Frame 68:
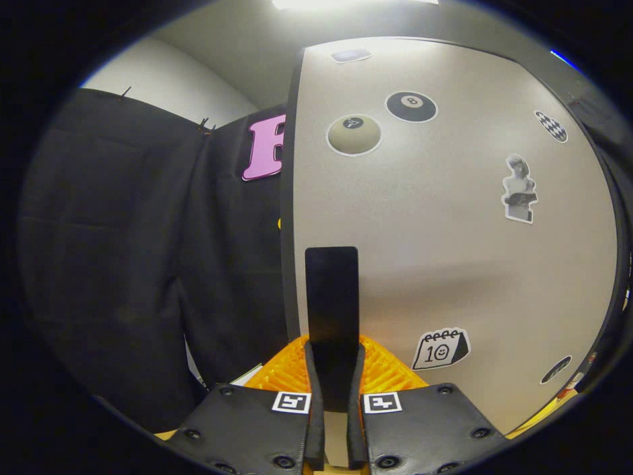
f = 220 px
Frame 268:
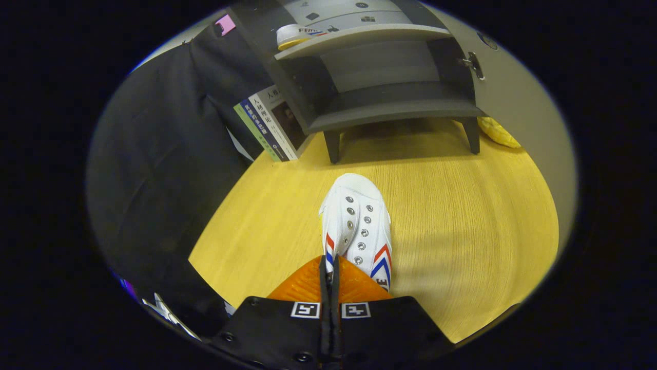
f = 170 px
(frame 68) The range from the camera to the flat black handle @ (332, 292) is 115 millimetres.
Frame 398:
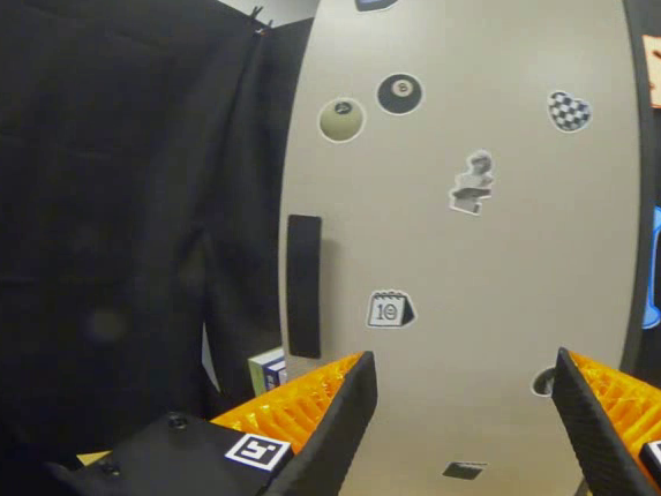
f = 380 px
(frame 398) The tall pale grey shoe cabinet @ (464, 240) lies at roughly 349 millimetres from the camera.
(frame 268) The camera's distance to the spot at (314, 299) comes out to 77 millimetres.
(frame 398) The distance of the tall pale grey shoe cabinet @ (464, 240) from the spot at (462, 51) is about 238 millimetres.
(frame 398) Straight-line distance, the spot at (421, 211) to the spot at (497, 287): 115 millimetres.
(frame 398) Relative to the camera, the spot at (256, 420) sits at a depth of 104 millimetres.
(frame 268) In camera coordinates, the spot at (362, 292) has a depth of 84 millimetres.
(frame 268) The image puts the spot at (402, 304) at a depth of 60 millimetres.
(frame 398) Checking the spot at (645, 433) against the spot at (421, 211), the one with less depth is the spot at (645, 433).
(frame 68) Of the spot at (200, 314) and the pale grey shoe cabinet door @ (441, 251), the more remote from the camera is the spot at (200, 314).
